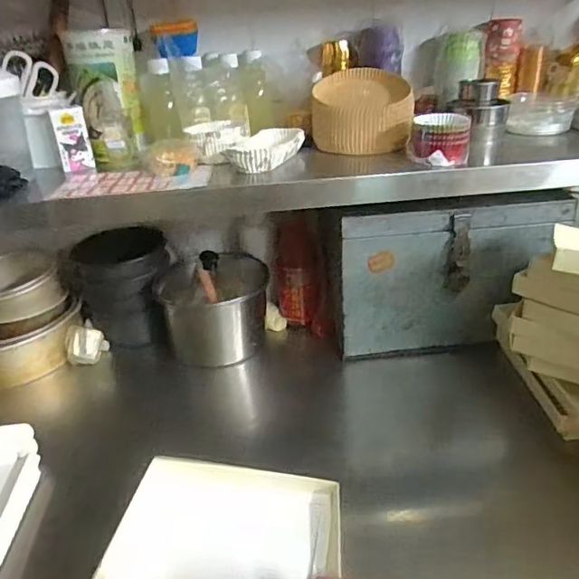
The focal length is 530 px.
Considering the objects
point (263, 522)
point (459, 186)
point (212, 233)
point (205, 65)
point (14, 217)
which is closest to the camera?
point (263, 522)

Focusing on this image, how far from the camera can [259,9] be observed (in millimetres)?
852

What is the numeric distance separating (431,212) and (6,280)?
2.451ft

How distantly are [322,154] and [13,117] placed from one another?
1.439ft

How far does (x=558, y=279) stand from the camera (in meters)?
0.593

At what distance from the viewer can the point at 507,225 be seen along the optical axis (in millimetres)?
776

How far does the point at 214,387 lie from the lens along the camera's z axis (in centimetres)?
94.7

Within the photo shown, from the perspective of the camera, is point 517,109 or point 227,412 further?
point 227,412

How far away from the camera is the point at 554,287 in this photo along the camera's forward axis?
0.598 meters

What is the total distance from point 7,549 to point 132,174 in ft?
1.591

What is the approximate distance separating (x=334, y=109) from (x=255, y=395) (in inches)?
20.03

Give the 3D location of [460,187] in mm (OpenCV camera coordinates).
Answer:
(238, -142, 733)

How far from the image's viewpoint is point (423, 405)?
0.901m

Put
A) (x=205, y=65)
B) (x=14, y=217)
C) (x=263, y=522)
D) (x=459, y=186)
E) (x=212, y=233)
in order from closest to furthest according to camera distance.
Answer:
(x=263, y=522)
(x=459, y=186)
(x=205, y=65)
(x=14, y=217)
(x=212, y=233)

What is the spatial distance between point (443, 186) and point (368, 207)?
0.107 metres

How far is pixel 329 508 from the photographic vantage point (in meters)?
0.591

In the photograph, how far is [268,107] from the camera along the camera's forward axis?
88.5 cm

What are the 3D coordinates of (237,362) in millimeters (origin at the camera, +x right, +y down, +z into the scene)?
(-89, 124, 896)

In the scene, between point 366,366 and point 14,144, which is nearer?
point 14,144

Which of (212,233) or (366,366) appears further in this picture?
(212,233)

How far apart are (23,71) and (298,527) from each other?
69.9cm

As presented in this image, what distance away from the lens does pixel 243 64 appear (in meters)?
0.840

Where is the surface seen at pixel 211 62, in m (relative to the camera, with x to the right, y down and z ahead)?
(-0.120, -0.348, 0.808)
